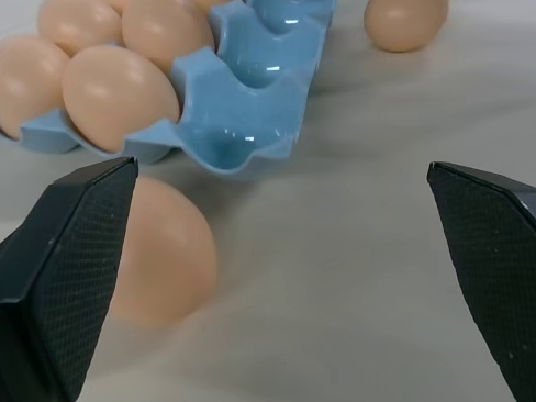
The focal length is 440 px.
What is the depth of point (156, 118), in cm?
16.9
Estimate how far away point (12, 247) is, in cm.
6.3
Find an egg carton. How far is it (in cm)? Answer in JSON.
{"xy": [243, 95], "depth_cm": 18.6}
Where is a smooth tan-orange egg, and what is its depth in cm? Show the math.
Location: (167, 276)
Opposite edges: (157, 326), (183, 196)
Size in pixels = sqrt((183 - 157)^2 + (326 - 196)^2) = 133 px
Real size: about 3.8 cm
Depth = focal length * real size / size in pixels = 440 * 3.8 / 133 = 12.6 cm
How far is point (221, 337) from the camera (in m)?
0.128
